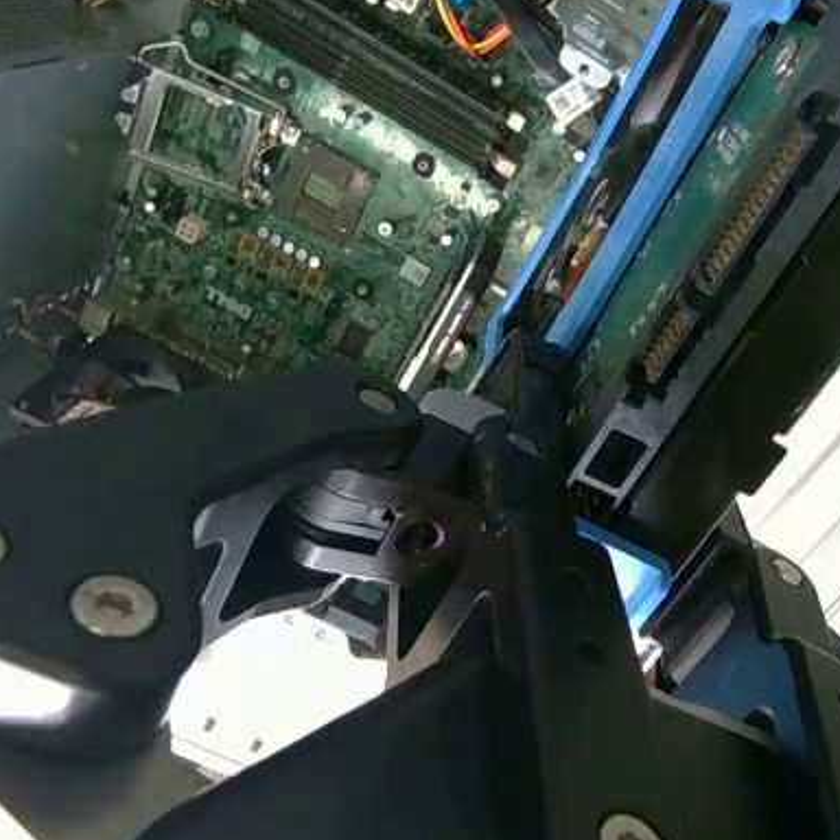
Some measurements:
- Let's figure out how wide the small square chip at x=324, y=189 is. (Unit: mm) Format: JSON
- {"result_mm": 41}
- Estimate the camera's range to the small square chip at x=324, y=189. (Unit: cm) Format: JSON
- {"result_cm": 43.3}
